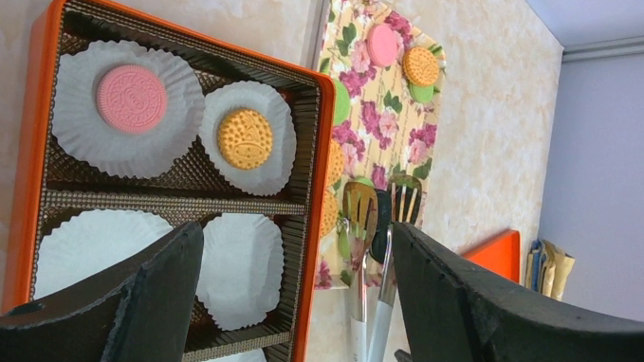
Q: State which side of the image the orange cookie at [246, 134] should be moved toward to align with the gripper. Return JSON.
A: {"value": "right"}
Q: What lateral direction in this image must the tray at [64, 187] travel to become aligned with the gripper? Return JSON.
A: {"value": "right"}
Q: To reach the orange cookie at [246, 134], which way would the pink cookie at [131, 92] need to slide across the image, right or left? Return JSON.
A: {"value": "right"}
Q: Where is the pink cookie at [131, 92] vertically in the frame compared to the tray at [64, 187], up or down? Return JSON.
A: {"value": "up"}
